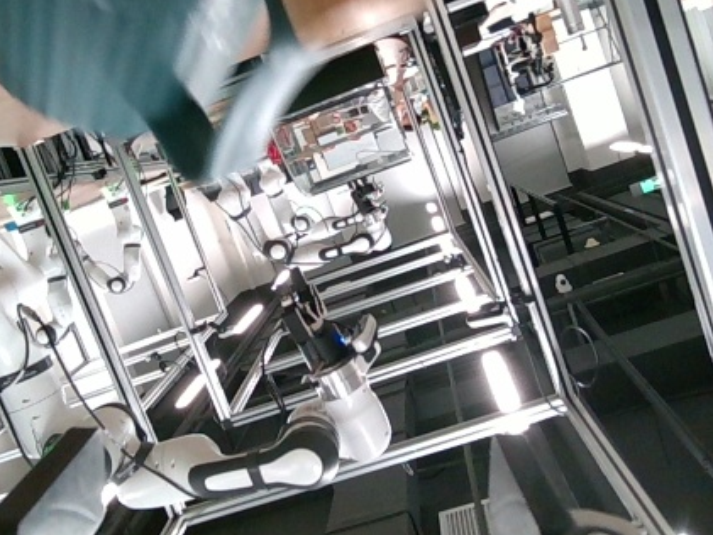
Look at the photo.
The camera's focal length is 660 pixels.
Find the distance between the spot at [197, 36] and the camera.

153mm

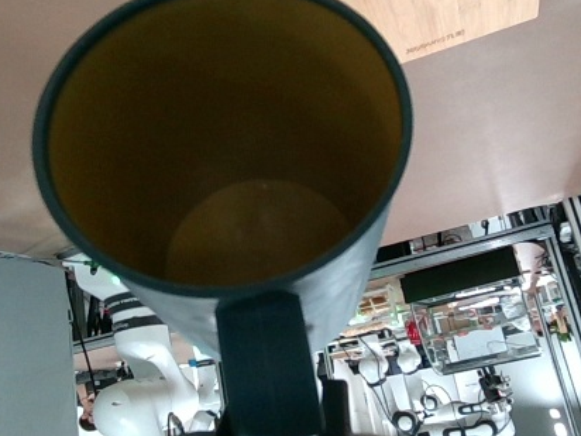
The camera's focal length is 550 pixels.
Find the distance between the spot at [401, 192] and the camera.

1224mm

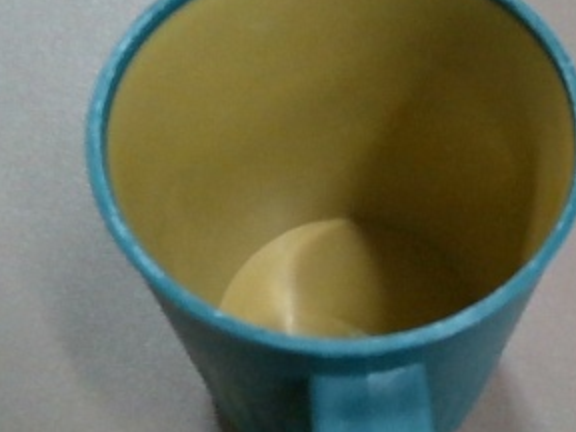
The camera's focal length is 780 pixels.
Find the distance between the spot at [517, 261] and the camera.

163mm

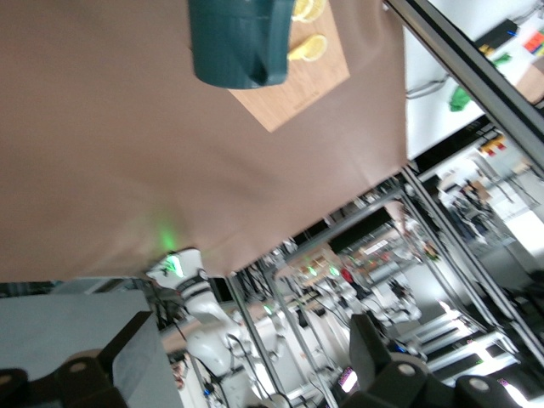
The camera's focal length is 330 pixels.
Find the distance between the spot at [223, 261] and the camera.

1678mm

